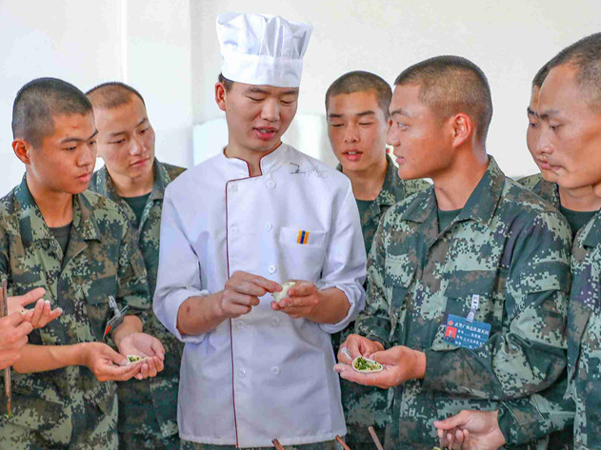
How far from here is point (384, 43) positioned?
5.41 meters

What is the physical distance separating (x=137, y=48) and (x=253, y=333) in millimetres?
2577

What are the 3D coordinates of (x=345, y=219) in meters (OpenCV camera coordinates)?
(0.13, -0.02, 2.47)

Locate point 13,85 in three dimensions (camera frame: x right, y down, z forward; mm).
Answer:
(-1510, -738, 4176)

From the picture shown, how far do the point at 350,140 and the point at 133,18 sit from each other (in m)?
1.84

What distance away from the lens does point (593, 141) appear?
5.43ft

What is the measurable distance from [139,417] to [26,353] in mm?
903

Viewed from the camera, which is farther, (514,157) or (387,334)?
(514,157)

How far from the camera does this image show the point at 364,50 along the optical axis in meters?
5.31

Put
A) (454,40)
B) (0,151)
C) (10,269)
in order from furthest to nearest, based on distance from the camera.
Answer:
(454,40) → (0,151) → (10,269)

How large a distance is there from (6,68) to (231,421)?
2688 millimetres

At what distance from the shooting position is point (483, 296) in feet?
6.68

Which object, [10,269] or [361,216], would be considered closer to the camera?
[10,269]

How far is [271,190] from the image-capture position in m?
2.43

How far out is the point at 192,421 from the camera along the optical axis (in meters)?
2.35

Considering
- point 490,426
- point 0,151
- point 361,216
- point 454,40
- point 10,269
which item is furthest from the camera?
point 454,40

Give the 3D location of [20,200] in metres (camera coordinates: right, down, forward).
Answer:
(-0.86, -0.08, 2.42)

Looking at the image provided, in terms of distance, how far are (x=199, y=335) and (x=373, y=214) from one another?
102 cm

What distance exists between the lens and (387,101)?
10.8 ft

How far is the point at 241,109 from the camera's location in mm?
2415

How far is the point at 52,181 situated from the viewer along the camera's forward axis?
2.40 meters

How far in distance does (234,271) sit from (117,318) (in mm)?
385

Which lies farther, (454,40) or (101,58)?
(454,40)
